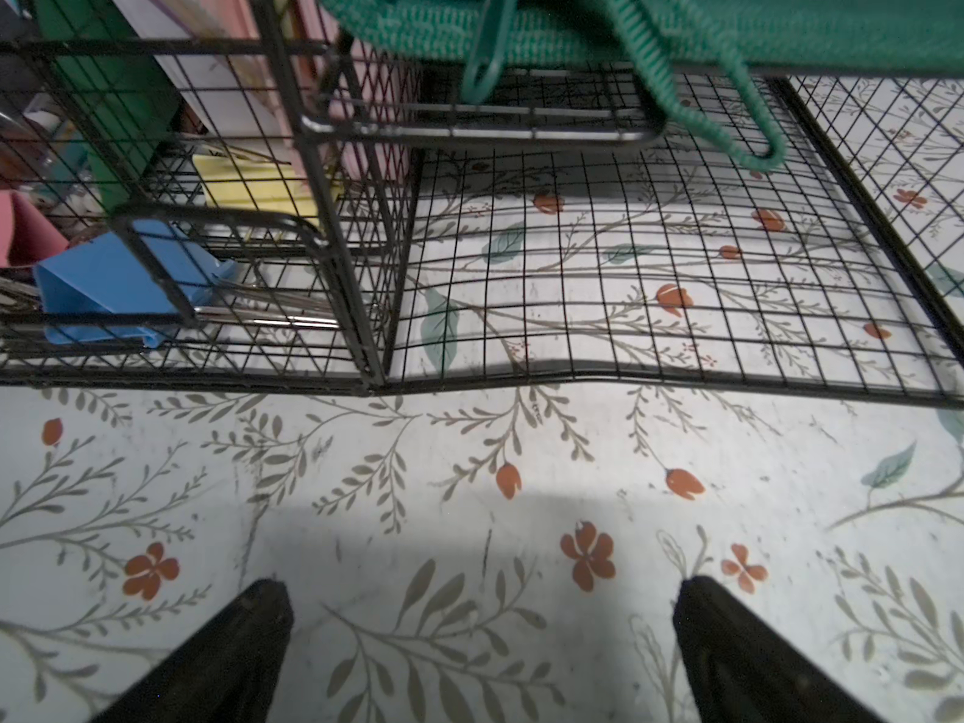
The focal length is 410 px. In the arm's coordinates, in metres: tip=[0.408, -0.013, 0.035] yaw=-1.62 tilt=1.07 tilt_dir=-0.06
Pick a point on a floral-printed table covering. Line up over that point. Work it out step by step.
Floral-printed table covering: pixel (484, 534)
Where the gripper would land: (477, 607)
Offset right in the picture ≈ 0.002 m
Offset up in the picture ≈ 0.018 m
Picture right, in the arm's axes = (cos(yaw), sin(yaw)) = (cos(-1.62), sin(-1.62)) = (-0.049, -0.999)
Picture up, in the arm's axes = (-sin(yaw), cos(yaw)) = (0.999, -0.049)
Move = offset right × picture right + offset up × picture up = 0.002 × (-0.049, -0.999) + 0.018 × (0.999, -0.049) = (0.018, -0.003) m
New position = tip + move = (0.408, -0.013) + (0.018, -0.003) = (0.426, -0.016) m
Length of the move = √(0.018² + (-0.003)²) = 0.018 m
Lined up already (within 0.02 m)? 0.018 < 0.02, so yes
